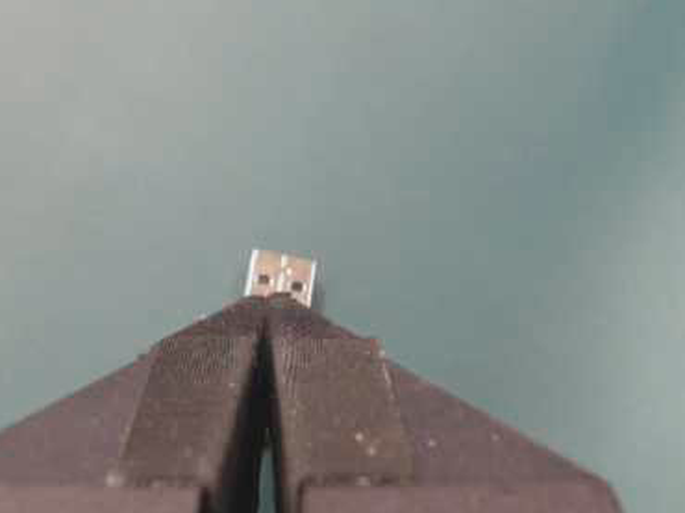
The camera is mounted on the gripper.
The image puts the surface at <380, 12> at a depth of 247 mm.
By my estimate, the surface at <426, 330> is 219 mm from the camera.
In this image, the depth of the surface at <245, 17> is roughly 243 mm.
The depth of the surface at <239, 117> is 233 mm.
